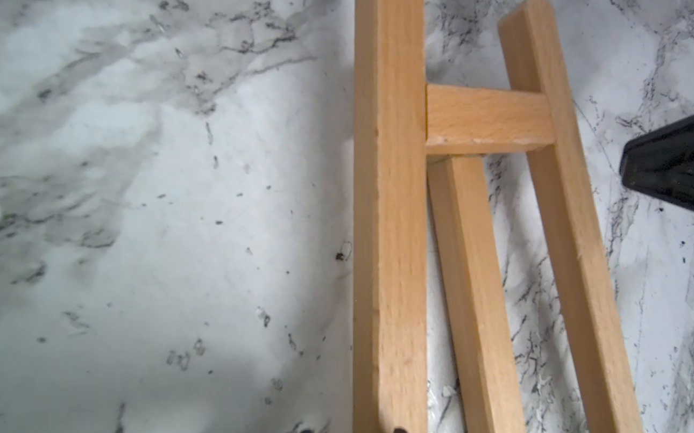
Estimate depth: the spot at (390, 300). Answer: 0.093 m
Estimate depth: the spot at (239, 252). Answer: 0.103 m
Estimate depth: the spot at (546, 288). Answer: 0.171 m
Estimate depth: the spot at (133, 413). Answer: 0.084 m
Estimate depth: the spot at (481, 179). Answer: 0.136 m
Estimate depth: the spot at (330, 279). Answer: 0.116 m
Give me the range from the camera to the spot at (515, 407). Answer: 0.126 m
